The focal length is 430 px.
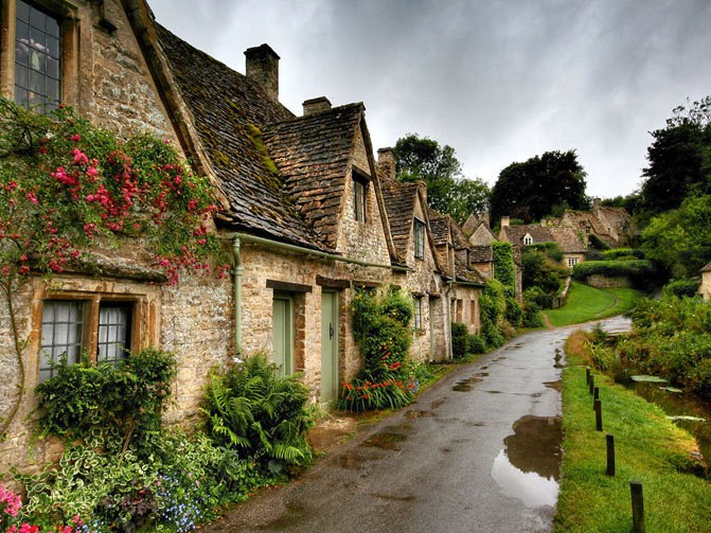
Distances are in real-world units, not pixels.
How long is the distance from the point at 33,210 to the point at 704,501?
29.0 feet

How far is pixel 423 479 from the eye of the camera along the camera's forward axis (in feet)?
21.6

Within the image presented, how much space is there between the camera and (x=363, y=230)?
1194 cm

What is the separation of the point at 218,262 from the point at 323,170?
5.12 meters

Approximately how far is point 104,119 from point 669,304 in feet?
83.8

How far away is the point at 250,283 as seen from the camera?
735cm

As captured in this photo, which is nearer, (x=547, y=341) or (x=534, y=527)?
(x=534, y=527)

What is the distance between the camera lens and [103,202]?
15.0 feet

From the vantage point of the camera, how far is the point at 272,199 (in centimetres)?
936

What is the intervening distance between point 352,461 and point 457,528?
243 centimetres

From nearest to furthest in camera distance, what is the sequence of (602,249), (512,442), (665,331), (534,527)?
(534,527)
(512,442)
(665,331)
(602,249)

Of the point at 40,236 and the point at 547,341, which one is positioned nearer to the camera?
the point at 40,236

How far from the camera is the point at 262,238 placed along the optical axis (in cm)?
715

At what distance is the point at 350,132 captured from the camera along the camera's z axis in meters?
11.3

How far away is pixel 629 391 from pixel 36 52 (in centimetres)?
1632

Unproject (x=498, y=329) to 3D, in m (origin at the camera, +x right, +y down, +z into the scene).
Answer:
(9.20, 4.10, 29.20)

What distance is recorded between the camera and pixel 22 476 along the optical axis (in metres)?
3.94

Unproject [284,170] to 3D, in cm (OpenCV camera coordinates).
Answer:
(-190, -251, 1111)

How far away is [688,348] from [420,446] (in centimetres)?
1307

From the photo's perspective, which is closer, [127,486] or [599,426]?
[127,486]

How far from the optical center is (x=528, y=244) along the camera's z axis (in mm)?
60181

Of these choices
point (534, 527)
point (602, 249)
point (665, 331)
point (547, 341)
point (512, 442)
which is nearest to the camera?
point (534, 527)

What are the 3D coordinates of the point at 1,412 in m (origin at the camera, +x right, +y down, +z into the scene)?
(-3.46, 1.42, 3.88)
